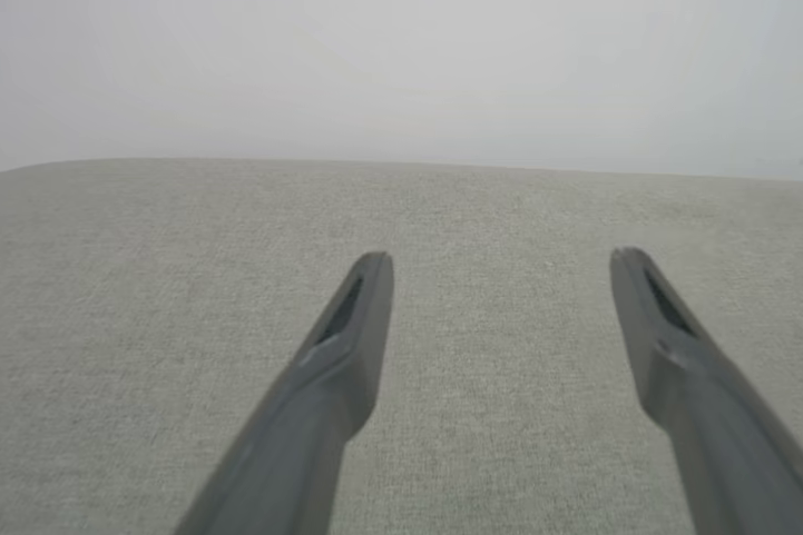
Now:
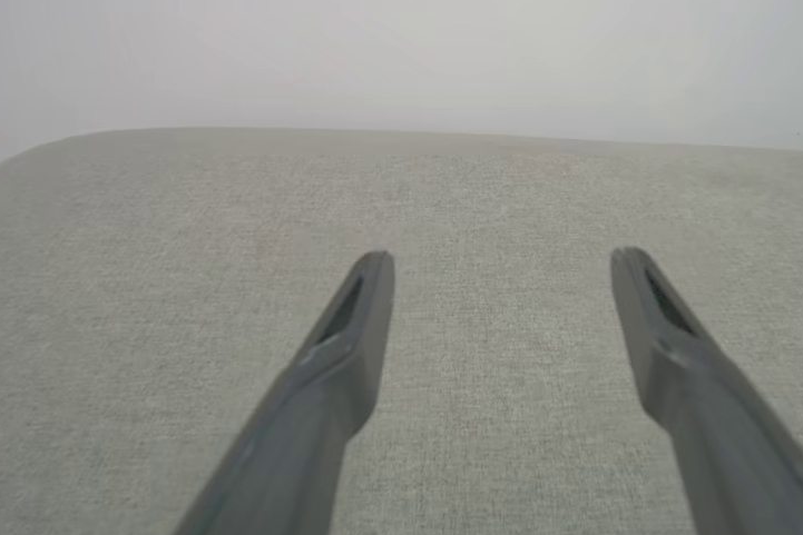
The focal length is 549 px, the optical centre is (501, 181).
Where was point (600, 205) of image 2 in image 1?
[549, 240]
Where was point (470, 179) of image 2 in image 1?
[418, 214]
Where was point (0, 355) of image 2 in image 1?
out of view
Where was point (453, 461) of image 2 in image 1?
[375, 521]
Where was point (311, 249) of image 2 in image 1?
[245, 291]
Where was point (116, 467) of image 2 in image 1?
[19, 532]
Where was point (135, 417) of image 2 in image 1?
[44, 477]
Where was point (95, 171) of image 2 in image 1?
[30, 207]
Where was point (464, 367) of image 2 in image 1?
[394, 418]
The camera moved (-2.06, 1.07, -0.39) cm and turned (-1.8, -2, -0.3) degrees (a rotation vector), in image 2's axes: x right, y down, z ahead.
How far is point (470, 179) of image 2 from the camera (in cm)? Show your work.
Match in image 1: (418, 214)
Lens distortion: small
Without the rotation = (418, 214) rotated by (1.8, 2, 0.3) degrees = (437, 196)
Disparity in x = 437 − 470 = -33 px
Pixels from centre = 437 − 501 = -64 px
Depth = (focal length × move right − pixels from centre × move ahead) / disparity = (549 × (-2.06) − (-64) × (-0.39)) / (-33) = (-1130.94 − 24.96) / (-33) = -1155.9 / (-33) = 35.0 cm
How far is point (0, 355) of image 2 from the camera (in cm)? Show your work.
Match in image 1: out of view, so can't triangulate
Depth by eye ≈ 22.4 cm
